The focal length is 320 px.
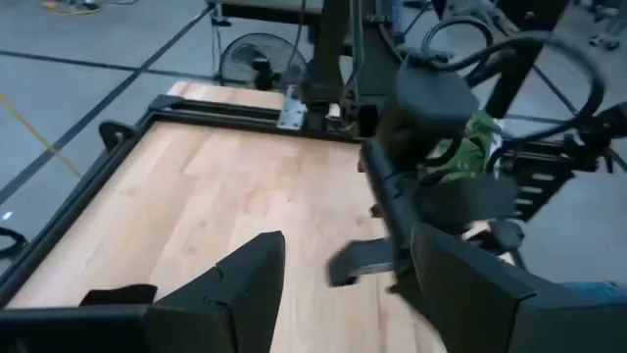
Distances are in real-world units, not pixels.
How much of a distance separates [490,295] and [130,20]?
4.145 m

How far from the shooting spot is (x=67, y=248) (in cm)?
47.2

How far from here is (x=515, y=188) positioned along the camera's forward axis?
250 millimetres

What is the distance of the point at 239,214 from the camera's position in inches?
21.53

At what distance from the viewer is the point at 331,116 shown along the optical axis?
71.6 centimetres

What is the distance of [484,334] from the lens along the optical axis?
67mm

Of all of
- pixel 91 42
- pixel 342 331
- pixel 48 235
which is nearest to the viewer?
pixel 342 331

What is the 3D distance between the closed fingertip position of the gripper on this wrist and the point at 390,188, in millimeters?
185

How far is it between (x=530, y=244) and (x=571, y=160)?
3.712ft

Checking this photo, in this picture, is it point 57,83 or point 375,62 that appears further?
point 57,83

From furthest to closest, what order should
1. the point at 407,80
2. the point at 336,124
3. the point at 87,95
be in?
the point at 87,95
the point at 336,124
the point at 407,80

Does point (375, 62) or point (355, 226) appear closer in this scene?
point (375, 62)

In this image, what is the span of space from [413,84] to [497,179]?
98 mm

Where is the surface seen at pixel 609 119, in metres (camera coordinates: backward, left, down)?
(-0.617, -0.577, -0.119)

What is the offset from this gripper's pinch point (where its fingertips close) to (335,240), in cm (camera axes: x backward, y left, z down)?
(-41.5, -2.2, 8.2)

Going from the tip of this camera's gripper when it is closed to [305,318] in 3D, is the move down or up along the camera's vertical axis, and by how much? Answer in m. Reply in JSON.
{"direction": "down", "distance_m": 0.170}

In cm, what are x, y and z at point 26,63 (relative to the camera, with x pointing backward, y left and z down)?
(-252.0, 231.7, -93.3)

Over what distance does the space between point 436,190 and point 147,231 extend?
450 mm

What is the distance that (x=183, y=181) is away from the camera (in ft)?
1.936

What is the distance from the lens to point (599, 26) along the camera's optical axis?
4.201m

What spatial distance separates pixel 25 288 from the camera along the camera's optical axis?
427mm

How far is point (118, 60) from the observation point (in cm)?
266.2

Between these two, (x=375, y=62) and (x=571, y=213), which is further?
(x=571, y=213)

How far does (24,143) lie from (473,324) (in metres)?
2.509

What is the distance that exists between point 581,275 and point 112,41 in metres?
3.870

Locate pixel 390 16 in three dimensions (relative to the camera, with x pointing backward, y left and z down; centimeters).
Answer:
(-34.9, -8.2, -18.1)

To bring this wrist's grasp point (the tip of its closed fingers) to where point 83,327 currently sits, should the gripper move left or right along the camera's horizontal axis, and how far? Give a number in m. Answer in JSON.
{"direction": "left", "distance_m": 0.037}
